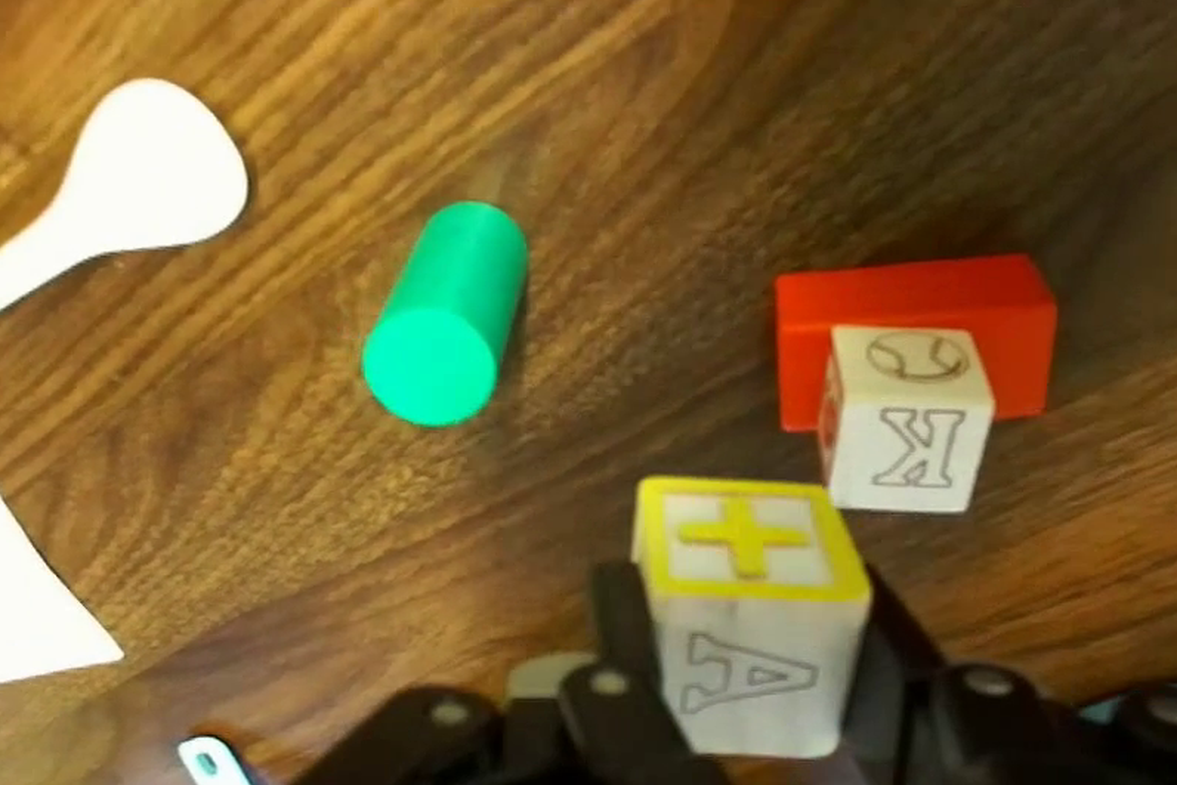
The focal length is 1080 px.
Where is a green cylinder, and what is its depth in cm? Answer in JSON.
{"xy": [451, 309], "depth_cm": 22.4}
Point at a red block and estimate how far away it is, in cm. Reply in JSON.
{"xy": [911, 297], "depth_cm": 24.8}
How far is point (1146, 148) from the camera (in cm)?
24.2
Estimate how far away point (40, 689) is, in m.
0.409
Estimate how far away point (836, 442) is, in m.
0.232
